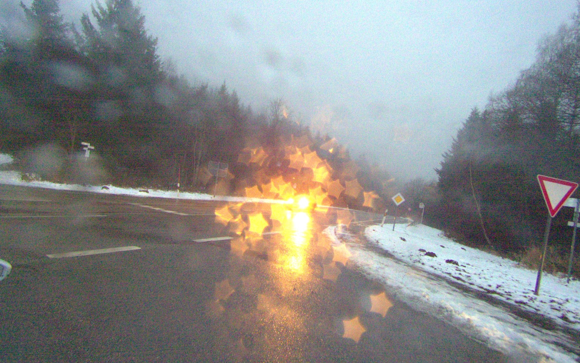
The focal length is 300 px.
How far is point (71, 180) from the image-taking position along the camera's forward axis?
20148 mm

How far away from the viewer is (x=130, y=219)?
920 centimetres

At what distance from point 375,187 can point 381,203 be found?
1.00 meters

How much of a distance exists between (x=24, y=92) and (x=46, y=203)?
24.8 m

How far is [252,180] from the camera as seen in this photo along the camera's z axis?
4969 cm

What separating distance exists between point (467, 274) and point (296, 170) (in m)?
54.8

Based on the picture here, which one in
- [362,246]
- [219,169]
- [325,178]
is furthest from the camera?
[325,178]

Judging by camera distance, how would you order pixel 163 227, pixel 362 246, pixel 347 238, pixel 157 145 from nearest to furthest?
pixel 163 227 < pixel 362 246 < pixel 347 238 < pixel 157 145

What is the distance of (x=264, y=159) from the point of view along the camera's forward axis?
188 ft

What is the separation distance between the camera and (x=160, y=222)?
927 centimetres

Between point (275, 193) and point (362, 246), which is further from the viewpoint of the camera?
point (275, 193)

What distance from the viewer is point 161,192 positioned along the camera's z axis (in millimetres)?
24851

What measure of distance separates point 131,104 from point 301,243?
3113 centimetres

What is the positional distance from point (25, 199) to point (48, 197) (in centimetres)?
117

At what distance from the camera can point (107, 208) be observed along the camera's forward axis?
10.7m

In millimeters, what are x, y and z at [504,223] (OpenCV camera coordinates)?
(18012, 2767, 25241)

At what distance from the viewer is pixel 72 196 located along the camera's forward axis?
1327 cm

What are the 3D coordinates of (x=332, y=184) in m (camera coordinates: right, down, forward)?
(9.82, -1.07, 71.88)

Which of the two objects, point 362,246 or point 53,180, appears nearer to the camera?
point 362,246

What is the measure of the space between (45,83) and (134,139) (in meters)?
8.66

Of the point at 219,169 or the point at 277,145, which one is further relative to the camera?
the point at 277,145

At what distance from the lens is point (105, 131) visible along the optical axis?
103ft

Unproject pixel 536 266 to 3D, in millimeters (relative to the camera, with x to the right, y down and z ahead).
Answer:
(10699, 3219, 12979)
